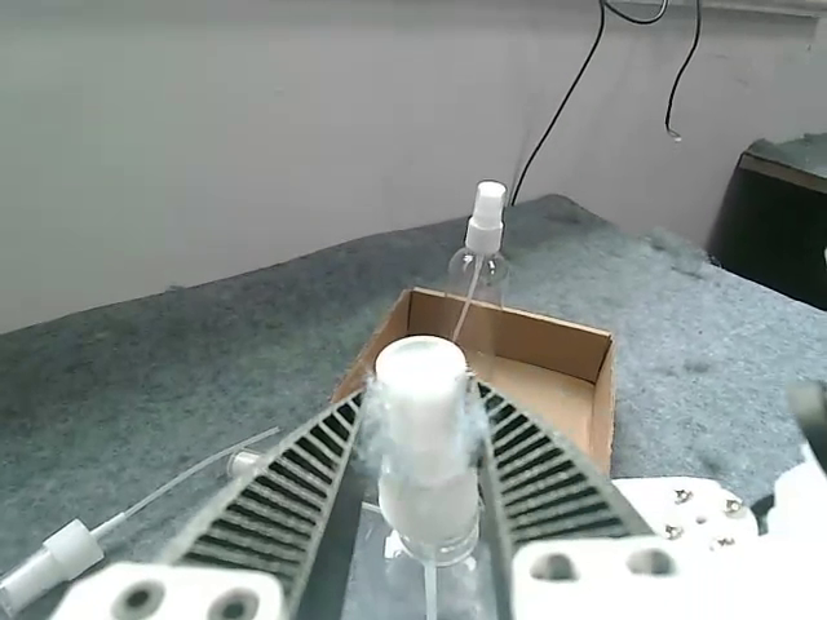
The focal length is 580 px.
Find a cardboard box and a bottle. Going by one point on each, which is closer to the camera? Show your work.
Cardboard box: pixel (552, 364), depth ≈ 44.6 cm
Bottle: pixel (478, 268), depth ≈ 39.3 cm
Depths: 39.3 < 44.6
Closer: bottle
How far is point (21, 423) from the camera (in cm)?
36.4
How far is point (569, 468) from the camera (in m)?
0.100
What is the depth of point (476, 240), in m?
0.384
